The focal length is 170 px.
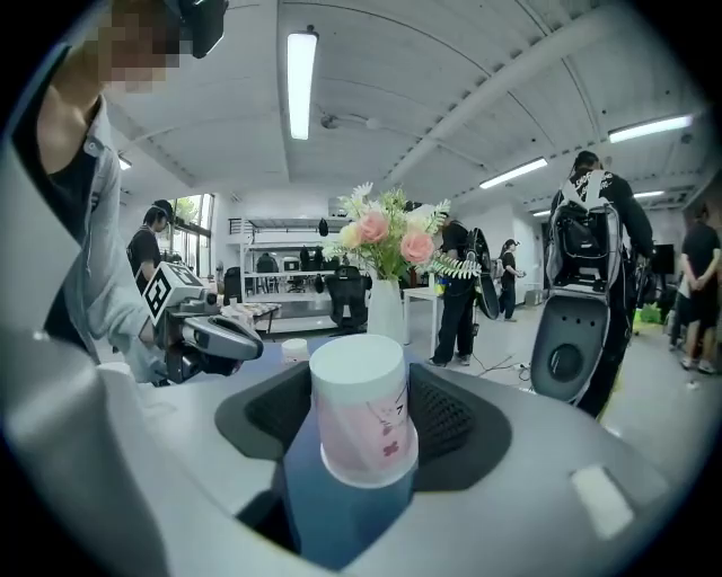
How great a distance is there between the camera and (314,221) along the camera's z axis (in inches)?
104.22

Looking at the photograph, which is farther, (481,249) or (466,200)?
(466,200)

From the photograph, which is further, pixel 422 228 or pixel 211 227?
pixel 211 227

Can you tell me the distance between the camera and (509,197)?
3.274m

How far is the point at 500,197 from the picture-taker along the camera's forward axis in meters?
3.397

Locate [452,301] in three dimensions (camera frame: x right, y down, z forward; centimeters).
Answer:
(85.9, 18.9, 149.9)

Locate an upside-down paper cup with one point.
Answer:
(361, 429)

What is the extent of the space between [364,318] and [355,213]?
1929 mm

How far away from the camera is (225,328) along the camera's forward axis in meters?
0.183

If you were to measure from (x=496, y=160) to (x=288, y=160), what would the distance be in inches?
140.44

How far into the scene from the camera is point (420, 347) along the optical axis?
2.126 m

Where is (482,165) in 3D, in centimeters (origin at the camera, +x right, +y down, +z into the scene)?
(216.6, -210.2, 234.3)

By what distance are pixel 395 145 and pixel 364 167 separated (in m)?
0.763

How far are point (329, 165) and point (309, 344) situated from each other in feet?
10.319

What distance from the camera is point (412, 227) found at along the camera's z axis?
213 millimetres

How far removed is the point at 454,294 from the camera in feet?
4.892

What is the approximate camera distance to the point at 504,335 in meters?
2.091

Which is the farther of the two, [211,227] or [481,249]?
[211,227]
